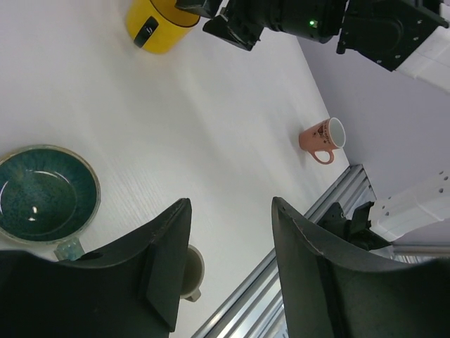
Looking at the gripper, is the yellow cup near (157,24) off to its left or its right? Left, that's it.
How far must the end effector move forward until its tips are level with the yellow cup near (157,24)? 0.300 meters from the fingertips.
